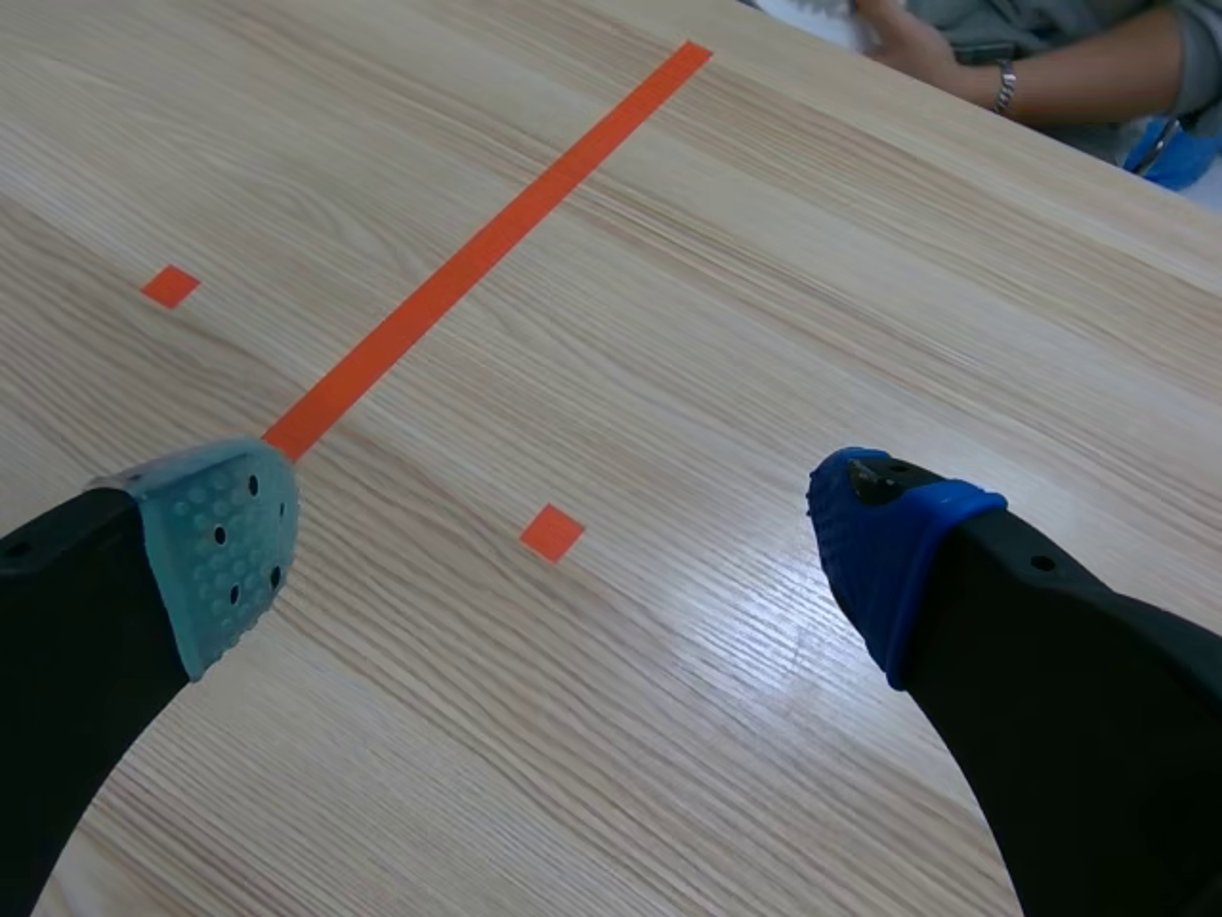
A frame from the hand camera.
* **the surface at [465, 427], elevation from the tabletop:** 0.0 inches
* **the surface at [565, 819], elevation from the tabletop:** 0.0 inches
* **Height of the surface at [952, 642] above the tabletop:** 8.0 inches
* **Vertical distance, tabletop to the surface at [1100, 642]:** 8.9 inches
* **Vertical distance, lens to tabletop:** 11.4 inches
